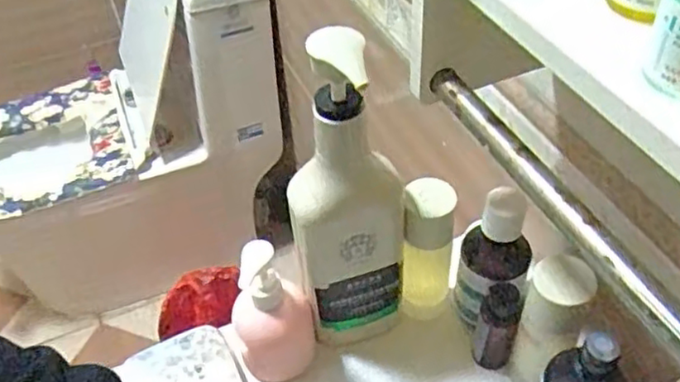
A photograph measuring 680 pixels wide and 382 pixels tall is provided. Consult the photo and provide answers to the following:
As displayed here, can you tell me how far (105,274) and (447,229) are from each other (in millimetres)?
1181

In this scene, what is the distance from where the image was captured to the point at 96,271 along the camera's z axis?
58.73 inches

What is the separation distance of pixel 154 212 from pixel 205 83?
0.325m

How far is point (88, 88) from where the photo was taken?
149.1 cm

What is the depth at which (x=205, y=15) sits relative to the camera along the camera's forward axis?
1.139 m

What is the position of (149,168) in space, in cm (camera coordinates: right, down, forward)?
(-38.4, -4.6, 133.1)

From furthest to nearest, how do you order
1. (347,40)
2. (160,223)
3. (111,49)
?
(111,49)
(160,223)
(347,40)

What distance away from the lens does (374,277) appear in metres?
0.542

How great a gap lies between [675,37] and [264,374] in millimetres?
425

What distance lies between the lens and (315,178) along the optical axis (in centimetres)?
47.5

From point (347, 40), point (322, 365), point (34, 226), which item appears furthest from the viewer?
point (34, 226)

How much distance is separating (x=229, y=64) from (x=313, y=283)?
2.674 ft

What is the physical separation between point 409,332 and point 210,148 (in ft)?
2.815

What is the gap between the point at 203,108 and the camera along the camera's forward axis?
1.305 m

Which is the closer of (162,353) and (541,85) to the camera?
(541,85)

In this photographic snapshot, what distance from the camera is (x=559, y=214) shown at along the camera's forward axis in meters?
0.349

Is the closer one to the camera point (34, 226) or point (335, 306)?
point (335, 306)

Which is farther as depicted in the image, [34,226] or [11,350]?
[34,226]

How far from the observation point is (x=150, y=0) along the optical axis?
1405mm

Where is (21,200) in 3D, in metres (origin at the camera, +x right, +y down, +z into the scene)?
(-0.618, 0.018, 1.279)

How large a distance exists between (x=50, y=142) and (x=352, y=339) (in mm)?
1112

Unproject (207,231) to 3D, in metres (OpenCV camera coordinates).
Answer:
(-0.313, 0.095, 1.557)

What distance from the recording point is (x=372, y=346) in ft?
1.981
